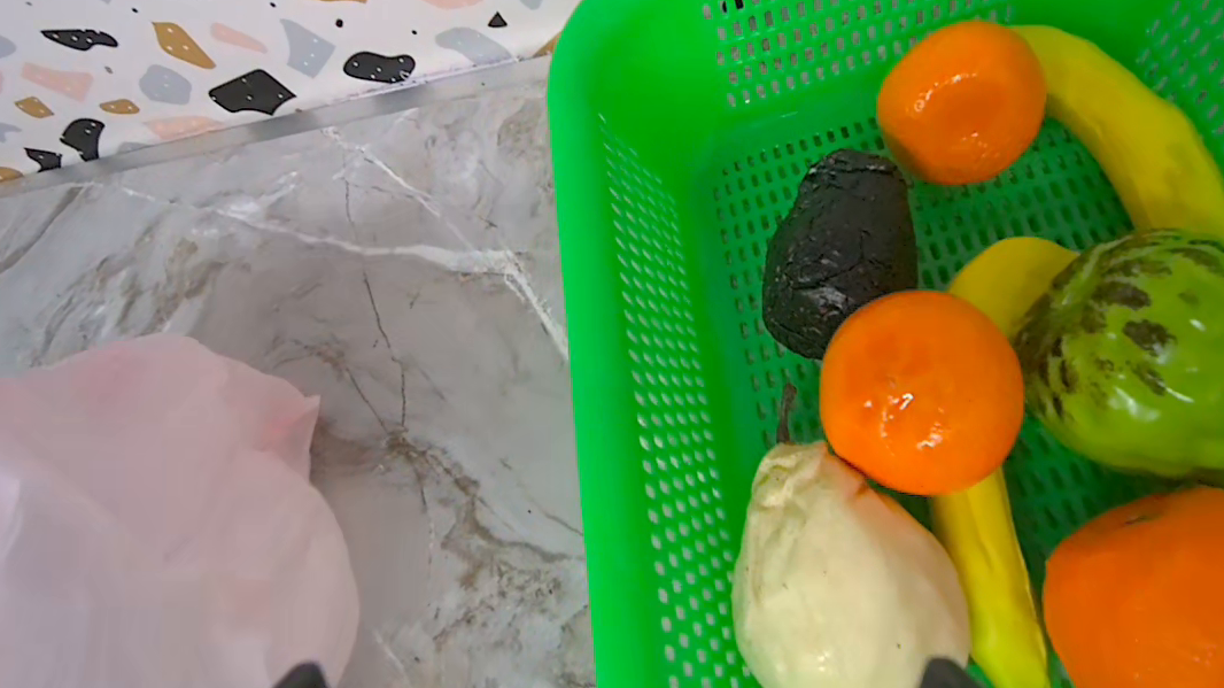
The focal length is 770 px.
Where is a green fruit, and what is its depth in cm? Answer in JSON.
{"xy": [1171, 356], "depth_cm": 21.4}
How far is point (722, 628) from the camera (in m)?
0.249
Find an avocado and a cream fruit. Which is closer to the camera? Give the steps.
Avocado: at (839, 246), depth ≈ 28.0 cm
Cream fruit: at (839, 590), depth ≈ 22.2 cm
Comparison: 22.2 < 28.0
Closer to the camera: cream fruit
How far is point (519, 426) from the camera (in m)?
0.359
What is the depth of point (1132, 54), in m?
0.323
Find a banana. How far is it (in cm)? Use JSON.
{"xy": [1135, 141], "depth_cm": 29.1}
